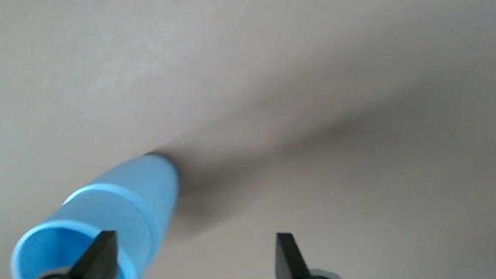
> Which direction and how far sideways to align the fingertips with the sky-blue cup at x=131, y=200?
Left: 53mm.
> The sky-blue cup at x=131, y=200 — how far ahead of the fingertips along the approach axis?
About 75mm.
